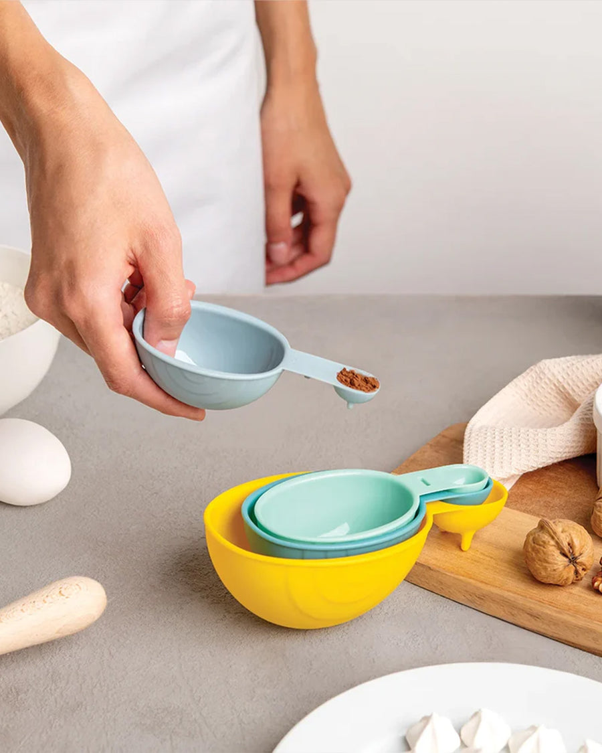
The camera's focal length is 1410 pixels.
[request] i need the depth for the snail-shaped measuring cup located at (324,577)
Tell me briefly.
[reply] Close to 0.762 m.
[request] I want to know how far the small teal measuring cup located at (233,361) is from the walnut located at (558,552). Answer in a sentence.
[reply] They're about 0.230 m apart.
[request] Tell me if the walnut located at (558,552) is beyond 2 m from the camera. Reply YES or NO.
[reply] NO
[request] Please report the distance between the lens and the mint green measuring cup located at (357,500). Tell me briefly.
[reply] Around 0.827 m.
[request] Depth estimate for point (34,563), please. Tell me briefly.
[reply] 0.868 m from the camera.
[request] Need depth of the small teal measuring cup located at (233,361) from the camera. Answer in a sentence.
[reply] I'd estimate 0.880 m.
[request] What's the distance to point (433,557) from the camera position? Tell me briefly.
[reply] Approximately 0.852 m.
[request] Need depth of point (464,532) from the camera. Answer in a sentence.
[reply] That's 0.852 m.
